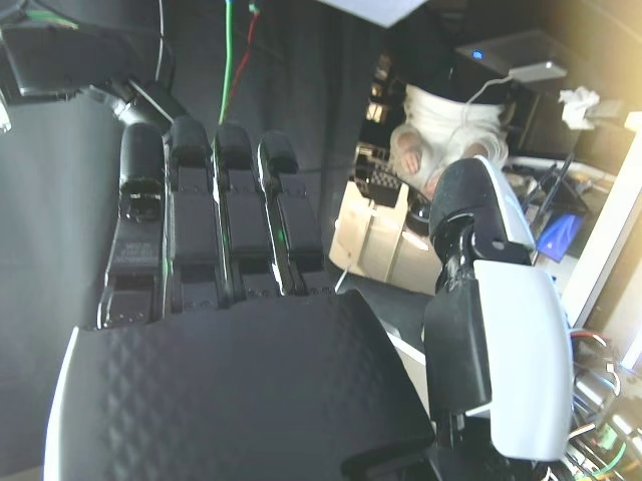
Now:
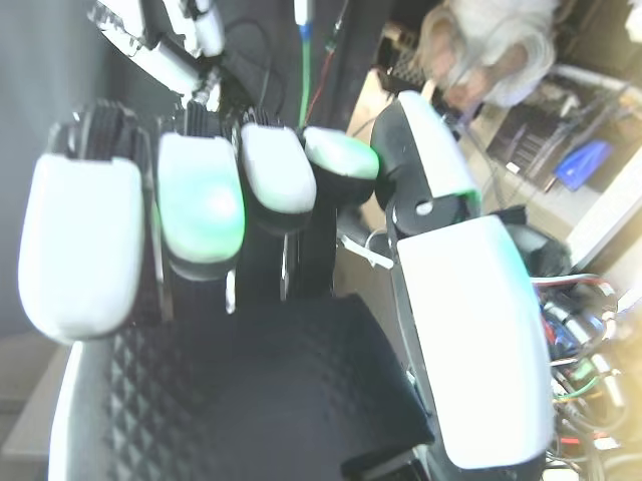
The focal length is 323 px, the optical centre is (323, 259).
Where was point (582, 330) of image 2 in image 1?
[592, 391]
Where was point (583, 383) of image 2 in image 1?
[613, 453]
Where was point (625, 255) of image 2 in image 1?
[616, 310]
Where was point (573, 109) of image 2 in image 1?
[538, 191]
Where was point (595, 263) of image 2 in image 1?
[590, 323]
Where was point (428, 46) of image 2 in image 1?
[398, 156]
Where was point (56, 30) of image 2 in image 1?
[72, 167]
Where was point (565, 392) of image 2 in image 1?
[596, 468]
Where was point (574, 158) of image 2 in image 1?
[550, 233]
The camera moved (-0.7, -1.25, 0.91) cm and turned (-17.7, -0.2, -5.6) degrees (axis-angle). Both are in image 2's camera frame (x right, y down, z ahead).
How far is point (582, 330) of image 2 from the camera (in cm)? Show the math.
Match in image 1: (592, 391)
Lens distortion: too large to triangulate
Depth by eye ~ 25.5 cm
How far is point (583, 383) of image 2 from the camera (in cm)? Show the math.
Match in image 1: (613, 453)
Lens distortion: too large to triangulate
Depth by eye ~ 28.5 cm
